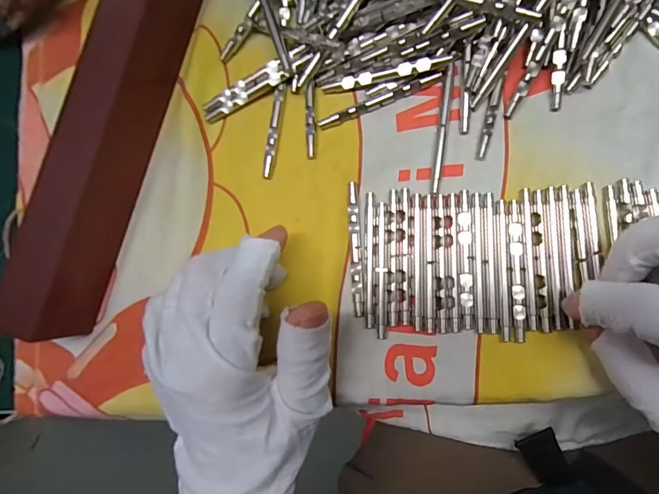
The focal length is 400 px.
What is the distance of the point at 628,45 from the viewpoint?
18.9cm

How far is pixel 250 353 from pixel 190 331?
26mm

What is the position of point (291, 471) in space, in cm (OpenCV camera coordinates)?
(-1.8, 10.5, 19.1)

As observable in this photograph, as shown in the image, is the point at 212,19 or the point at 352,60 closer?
the point at 352,60

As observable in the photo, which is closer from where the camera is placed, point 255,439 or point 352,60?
point 255,439

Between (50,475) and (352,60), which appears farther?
(50,475)

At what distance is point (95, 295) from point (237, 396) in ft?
0.397

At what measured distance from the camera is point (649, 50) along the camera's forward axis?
0.188 m

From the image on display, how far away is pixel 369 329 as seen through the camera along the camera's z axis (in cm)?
20.2

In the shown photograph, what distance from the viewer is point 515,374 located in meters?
0.188

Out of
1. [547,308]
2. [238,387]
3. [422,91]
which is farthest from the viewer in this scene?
[422,91]

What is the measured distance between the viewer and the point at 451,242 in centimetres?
19.7

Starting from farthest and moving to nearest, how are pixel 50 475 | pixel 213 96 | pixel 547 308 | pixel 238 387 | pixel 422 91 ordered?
pixel 50 475 → pixel 213 96 → pixel 422 91 → pixel 547 308 → pixel 238 387

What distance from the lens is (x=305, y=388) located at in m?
0.168

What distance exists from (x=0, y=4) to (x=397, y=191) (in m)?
0.241

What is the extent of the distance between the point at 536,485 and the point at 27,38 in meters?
0.461

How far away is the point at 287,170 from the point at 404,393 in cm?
13.1

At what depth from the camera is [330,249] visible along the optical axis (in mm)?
208

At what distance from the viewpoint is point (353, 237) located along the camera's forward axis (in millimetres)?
206

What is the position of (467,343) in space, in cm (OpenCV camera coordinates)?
(6.8, 4.7, 19.4)

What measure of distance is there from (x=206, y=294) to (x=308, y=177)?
0.082 meters

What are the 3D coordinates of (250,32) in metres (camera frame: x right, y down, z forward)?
(-0.043, -0.119, 0.227)

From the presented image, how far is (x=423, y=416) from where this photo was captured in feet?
0.994
